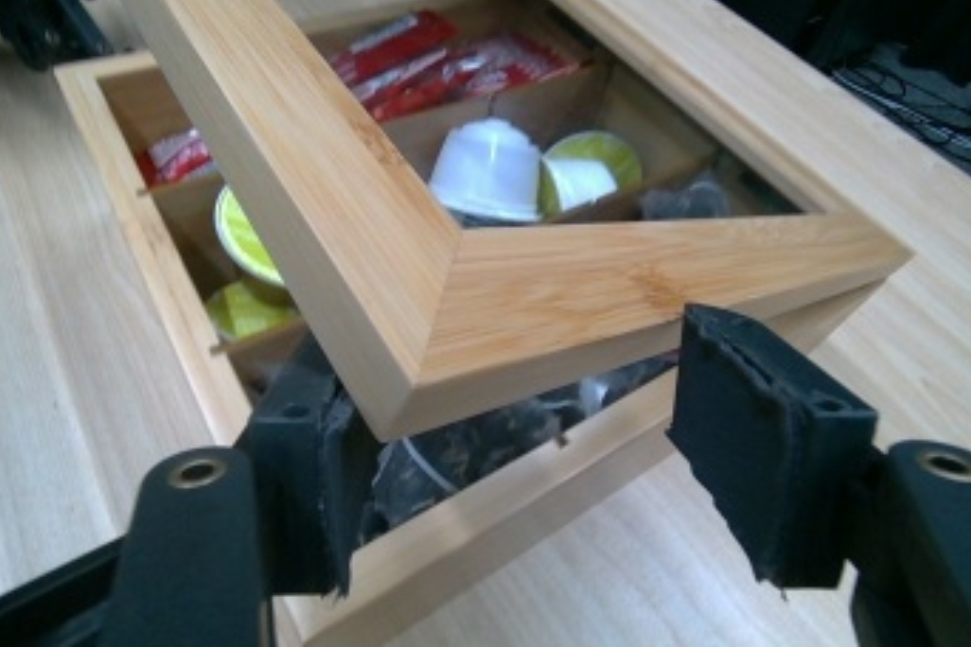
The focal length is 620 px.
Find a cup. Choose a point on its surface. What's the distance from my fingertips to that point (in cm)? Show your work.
Where the fingertips would meet: pixel (524, 342), depth ≈ 11.2 cm
Cup: pixel (484, 185), depth ≈ 23.8 cm
Ahead = object depth - fingertip depth = 23.8 - 11.2 = 12.6 cm
Right of the fingertips ≈ -0.6 cm
Down from the fingertips ≈ -5.3 cm
Straight-line distance = √(ahead² + right² + down²) = √(12.6² + (-0.6)² + (-5.3)²) = 13.7 cm
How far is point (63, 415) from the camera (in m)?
0.228
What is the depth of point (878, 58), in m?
1.826
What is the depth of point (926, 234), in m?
0.364
